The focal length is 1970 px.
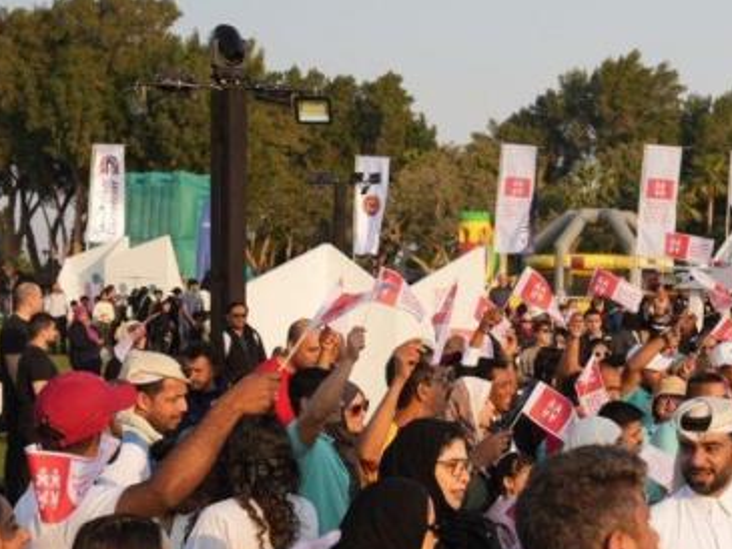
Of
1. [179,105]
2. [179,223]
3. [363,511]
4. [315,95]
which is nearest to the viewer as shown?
[363,511]

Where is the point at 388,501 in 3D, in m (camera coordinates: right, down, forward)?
(0.06, 0.62, 5.35)

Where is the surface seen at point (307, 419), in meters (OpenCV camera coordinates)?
(-0.22, 0.56, 7.56)

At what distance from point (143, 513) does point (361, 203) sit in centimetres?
3996

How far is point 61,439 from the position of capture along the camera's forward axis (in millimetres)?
6756

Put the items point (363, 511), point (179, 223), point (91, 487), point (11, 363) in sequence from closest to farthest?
point (363, 511), point (91, 487), point (11, 363), point (179, 223)

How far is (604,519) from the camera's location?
3635 millimetres

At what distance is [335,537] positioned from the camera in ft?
18.7

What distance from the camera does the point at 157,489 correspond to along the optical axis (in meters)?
5.91

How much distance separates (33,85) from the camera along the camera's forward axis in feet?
247

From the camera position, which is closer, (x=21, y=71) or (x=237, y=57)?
(x=237, y=57)

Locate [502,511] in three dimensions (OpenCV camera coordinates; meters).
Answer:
(0.51, 0.88, 7.32)

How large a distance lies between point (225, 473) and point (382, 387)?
420 inches

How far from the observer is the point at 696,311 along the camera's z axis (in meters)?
30.2

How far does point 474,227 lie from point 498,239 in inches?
1195

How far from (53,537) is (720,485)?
2.13 meters

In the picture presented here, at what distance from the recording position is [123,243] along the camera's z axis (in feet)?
165

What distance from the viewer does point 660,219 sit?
36.4 meters

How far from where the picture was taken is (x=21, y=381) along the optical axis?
44.1ft

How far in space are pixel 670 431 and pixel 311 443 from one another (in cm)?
245

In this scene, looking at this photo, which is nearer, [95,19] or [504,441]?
[504,441]

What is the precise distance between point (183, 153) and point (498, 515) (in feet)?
223

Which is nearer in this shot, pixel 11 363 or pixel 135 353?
pixel 135 353
